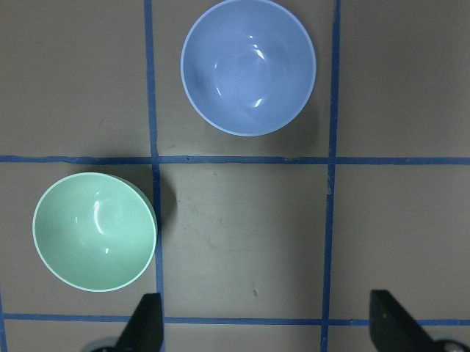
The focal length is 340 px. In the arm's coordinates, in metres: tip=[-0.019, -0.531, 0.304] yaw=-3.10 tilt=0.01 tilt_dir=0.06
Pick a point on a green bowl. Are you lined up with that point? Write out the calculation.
Green bowl: pixel (95, 221)
Going straight down, the gripper lands at: (249, 193)
Offset right in the picture ≈ -0.213 m
Offset up in the picture ≈ -0.036 m
Picture right, in the arm's axes = (cos(yaw), sin(yaw)) = (cos(-3.10), sin(-3.10)) = (-0.999, -0.042)
Picture up, in the arm's axes = (-sin(yaw), cos(yaw)) = (0.042, -0.999)
Move = offset right × picture right + offset up × picture up = -0.213 × (-0.999, -0.042) + (-0.036) × (0.042, -0.999) = (0.211, 0.045) m
Goal = tip + move = (-0.019, -0.531) + (0.211, 0.045) = (0.192, -0.486) m
Length of the move = √(0.211² + 0.045²) = 0.216 m
Lined up (within 0.02 m)? 0.216 ≥ 0.02, so no
